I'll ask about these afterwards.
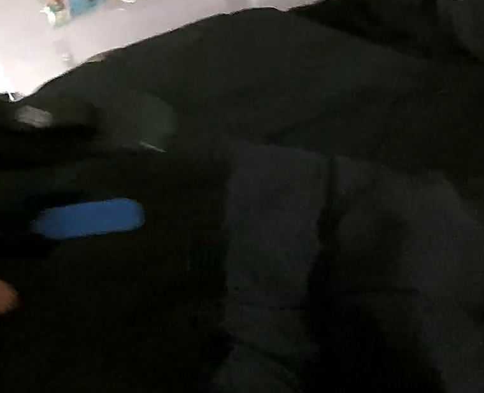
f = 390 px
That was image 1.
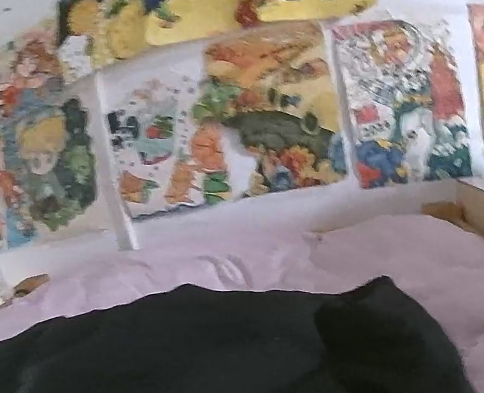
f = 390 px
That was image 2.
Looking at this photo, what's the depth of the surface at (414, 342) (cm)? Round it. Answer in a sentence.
From the viewpoint of this photo, the surface at (414, 342) is 23 cm away.
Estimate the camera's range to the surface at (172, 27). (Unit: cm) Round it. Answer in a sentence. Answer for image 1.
The surface at (172, 27) has a depth from the camera of 61 cm.
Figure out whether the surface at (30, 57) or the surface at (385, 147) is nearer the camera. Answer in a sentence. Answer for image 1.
Of the two, the surface at (385, 147) and the surface at (30, 57), the one nearest the camera is the surface at (385, 147).
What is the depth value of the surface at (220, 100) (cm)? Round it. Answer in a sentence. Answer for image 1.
The surface at (220, 100) has a depth from the camera of 27 cm.
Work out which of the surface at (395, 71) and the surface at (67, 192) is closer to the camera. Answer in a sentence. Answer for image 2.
Of the surface at (67, 192) and the surface at (395, 71), the one nearer the lens is the surface at (395, 71).
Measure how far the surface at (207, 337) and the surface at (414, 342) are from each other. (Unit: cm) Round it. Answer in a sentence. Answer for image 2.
The direct distance between the surface at (207, 337) and the surface at (414, 342) works out to 15 cm.
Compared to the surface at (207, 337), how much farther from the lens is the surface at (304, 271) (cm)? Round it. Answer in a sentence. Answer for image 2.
The distance from the camera to the surface at (304, 271) minus the distance to the surface at (207, 337) comes out to 38 cm.
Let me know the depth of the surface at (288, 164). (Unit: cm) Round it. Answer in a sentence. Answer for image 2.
From where the picture was taken, the surface at (288, 164) is about 84 cm away.
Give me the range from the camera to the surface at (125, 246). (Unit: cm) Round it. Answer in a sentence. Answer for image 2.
The surface at (125, 246) has a depth from the camera of 94 cm.
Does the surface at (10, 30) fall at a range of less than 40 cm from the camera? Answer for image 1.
no
